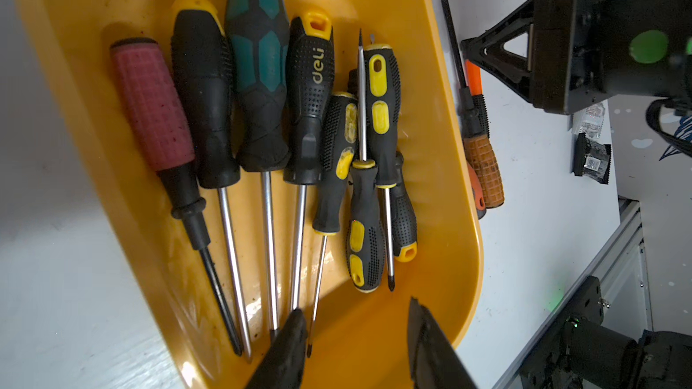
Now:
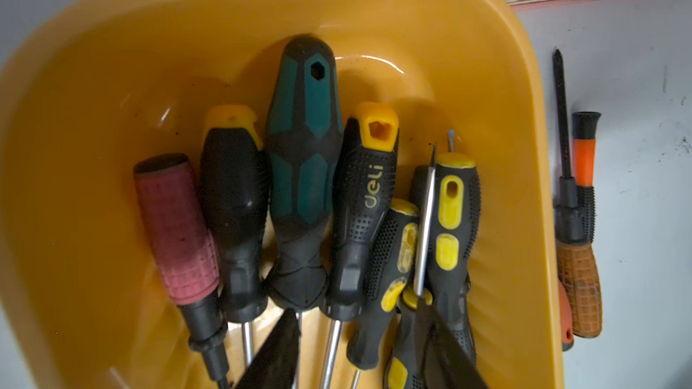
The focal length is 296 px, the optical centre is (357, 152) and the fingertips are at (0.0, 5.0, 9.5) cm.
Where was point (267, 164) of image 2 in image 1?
[229, 46]
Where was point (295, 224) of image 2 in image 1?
[259, 93]
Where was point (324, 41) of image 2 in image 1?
out of view
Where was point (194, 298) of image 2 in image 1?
[176, 162]
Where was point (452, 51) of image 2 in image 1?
out of view
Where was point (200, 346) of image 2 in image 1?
[183, 212]
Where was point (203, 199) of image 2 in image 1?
[177, 73]
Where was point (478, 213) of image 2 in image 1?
[399, 84]
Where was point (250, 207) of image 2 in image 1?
[219, 79]
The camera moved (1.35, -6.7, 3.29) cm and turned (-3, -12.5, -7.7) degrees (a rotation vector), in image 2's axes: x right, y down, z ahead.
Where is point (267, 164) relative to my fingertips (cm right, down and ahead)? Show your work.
Same point in image 1: (229, 46)
Lens distortion: small
With the camera's turn undone = (229, 46) rotated by (3, 12.5, 7.7) degrees = (313, 24)
Disparity in y = 24 - 164 = -140 px
Pixels from centre = 24 - 152 = -128 px
Depth = (focal length × move down - pixels from centre × move ahead) / disparity = (296 × (-6.7) - (-128) × 3.29) / (-140) = (-1983.2 - (-421.12)) / (-140) = -1562.08 / (-140) = 11.2 cm
Right of the camera = (x - centre x) × depth / focal length = (267 - 357) × 11.2 / 296 = -3.4 cm
Down from the camera = (y - centre y) × depth / focal length = (164 - 152) × 11.2 / 296 = 0.5 cm
From the fingertips = (right, down, depth) - fingertips = (-3.4, 0.5, 11.2) - (0.0, 5.0, 9.5) = (-3.4, -4.5, 1.7) cm
Between the fingers? no
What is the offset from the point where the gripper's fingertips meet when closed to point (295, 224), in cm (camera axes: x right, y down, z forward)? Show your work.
Same point in image 1: (259, 93)
Lens distortion: small
With the camera's turn undone = (259, 93) rotated by (3, 12.5, 7.7) degrees = (335, 72)
Disparity in y = 72 - 224 = -152 px
Pixels from centre = 72 - 152 = -80 px
Depth = (focal length × move down - pixels from centre × move ahead) / disparity = (296 × (-6.7) - (-80) × 3.29) / (-152) = (-1983.2 - (-263.2)) / (-152) = -1720 / (-152) = 11.3 cm
Right of the camera ≈ -2.4 cm
Down from the camera ≈ 2.6 cm
From the fingertips = (right, down, depth) - fingertips = (-2.4, 2.6, 11.3) - (0.0, 5.0, 9.5) = (-2.4, -2.4, 1.8) cm
Between the fingers? no
